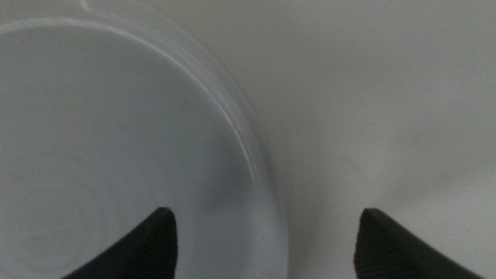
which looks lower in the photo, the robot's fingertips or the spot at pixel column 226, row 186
the robot's fingertips
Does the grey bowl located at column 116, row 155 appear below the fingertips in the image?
no
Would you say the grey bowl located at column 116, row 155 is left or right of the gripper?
left
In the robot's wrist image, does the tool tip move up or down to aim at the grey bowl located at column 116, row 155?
up
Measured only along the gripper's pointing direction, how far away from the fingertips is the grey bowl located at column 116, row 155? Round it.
1 inch
